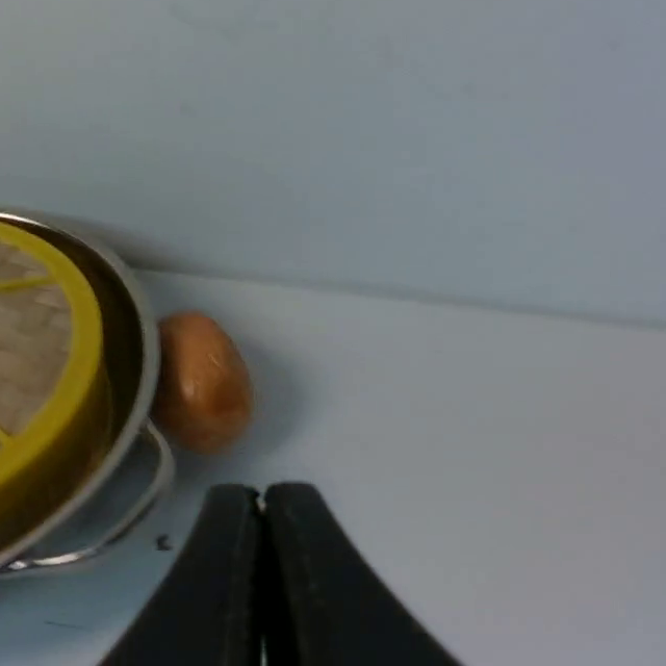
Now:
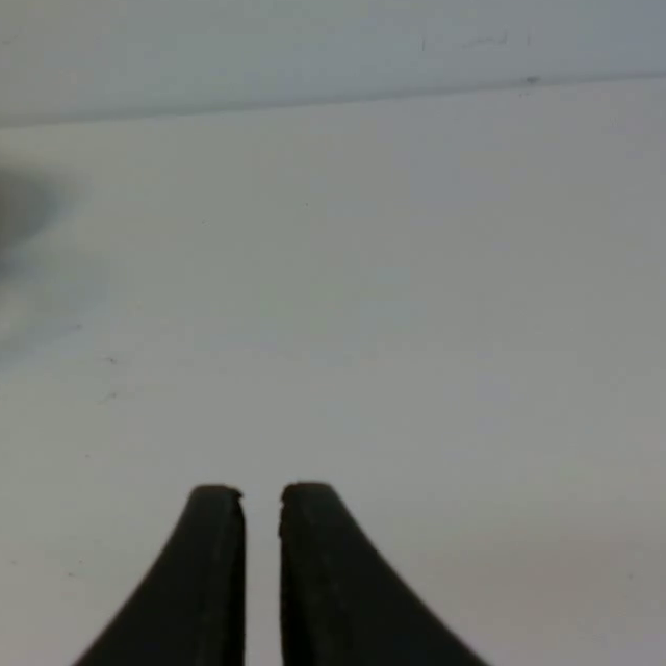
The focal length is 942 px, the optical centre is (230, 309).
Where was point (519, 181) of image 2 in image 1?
out of view
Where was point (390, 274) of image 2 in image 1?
[599, 611]
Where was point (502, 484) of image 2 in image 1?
out of view
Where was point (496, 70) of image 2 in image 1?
out of view
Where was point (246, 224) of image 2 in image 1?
[473, 493]
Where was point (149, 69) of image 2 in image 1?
[407, 258]
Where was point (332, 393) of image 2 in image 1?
out of view
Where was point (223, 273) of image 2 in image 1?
[445, 560]
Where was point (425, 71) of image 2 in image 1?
out of view
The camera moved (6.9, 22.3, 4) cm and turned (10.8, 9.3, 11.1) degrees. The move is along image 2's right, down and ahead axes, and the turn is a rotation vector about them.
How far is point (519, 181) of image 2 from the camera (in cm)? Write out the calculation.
Same point in image 1: out of view, so can't triangulate
Estimated depth ~ 48.2 cm
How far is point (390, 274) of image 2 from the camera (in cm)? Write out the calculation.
Same point in image 1: (599, 611)
Lens distortion: small
Without the rotation = (599, 611) rotated by (-10.8, -9.3, -11.1) degrees = (521, 731)
Disparity in y = 731 - 274 = 457 px
Pixels from centre = 731 - 309 = 422 px
Depth = (focal length * move down - pixels from centre * move ahead) / disparity = (942 * 22.3 - 422 * 4) / 457 = (21006.6 - 1688) / 457 = 19318.6 / 457 = 42.3 cm
